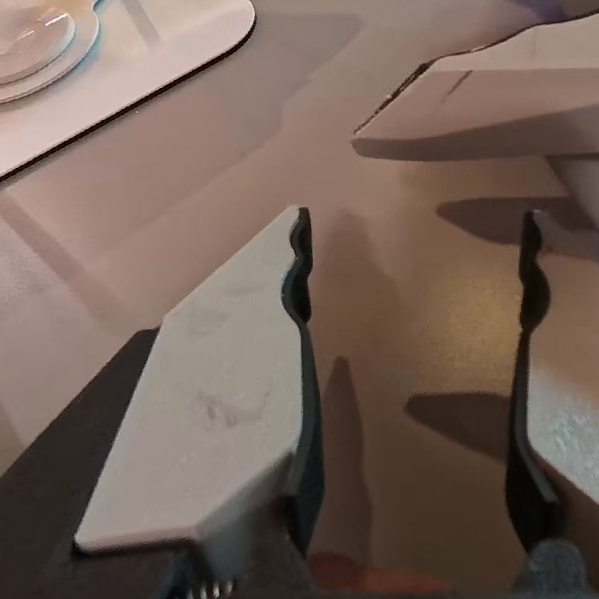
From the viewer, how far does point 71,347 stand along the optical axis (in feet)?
0.745

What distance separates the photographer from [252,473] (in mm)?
73

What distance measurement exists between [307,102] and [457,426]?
16.4 centimetres

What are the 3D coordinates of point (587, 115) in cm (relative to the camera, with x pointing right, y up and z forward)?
(5.0, 3.2, 8.4)

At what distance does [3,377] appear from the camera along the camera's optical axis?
0.756 ft

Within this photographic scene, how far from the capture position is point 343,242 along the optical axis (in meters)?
0.209

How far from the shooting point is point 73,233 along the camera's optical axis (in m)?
0.257

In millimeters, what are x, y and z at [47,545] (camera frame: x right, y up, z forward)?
(-26, -27, 71)

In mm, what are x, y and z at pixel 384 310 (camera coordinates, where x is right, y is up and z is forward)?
(32, -3, 190)

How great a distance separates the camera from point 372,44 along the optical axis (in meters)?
0.258

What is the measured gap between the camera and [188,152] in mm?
260

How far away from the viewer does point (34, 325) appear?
23.8cm

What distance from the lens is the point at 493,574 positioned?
143mm

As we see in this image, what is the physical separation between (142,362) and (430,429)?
102mm
